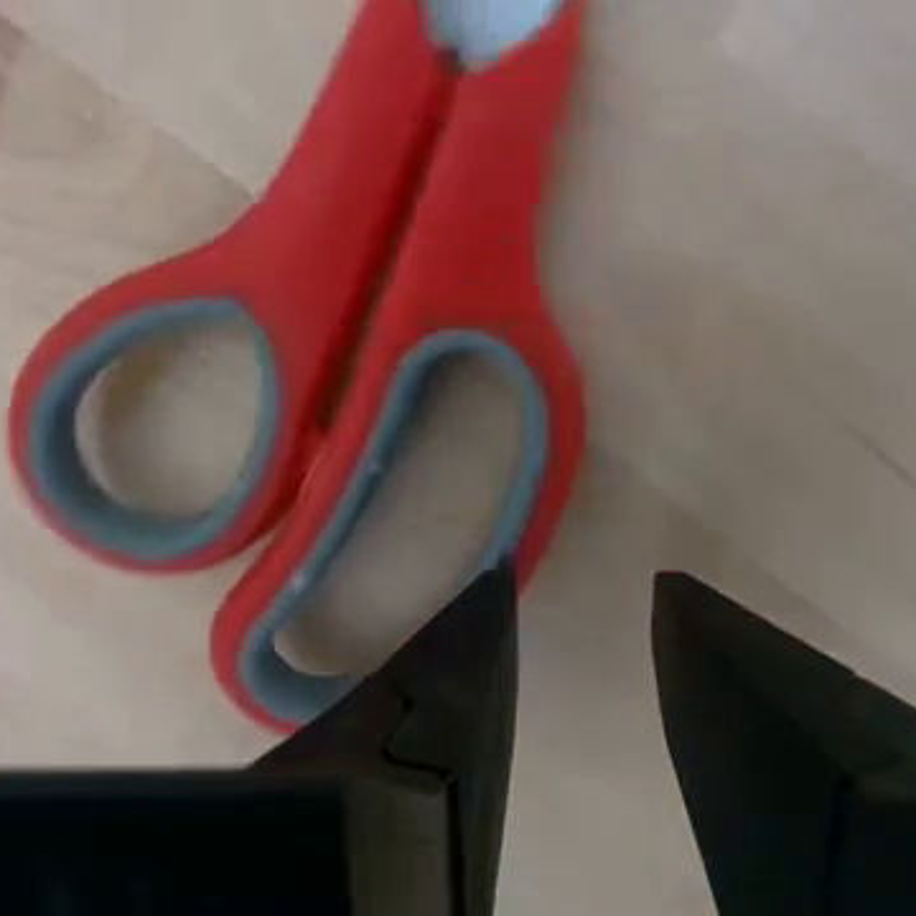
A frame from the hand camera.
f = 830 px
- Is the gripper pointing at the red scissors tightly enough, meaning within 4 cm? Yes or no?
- No
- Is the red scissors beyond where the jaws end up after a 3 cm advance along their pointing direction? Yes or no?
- No
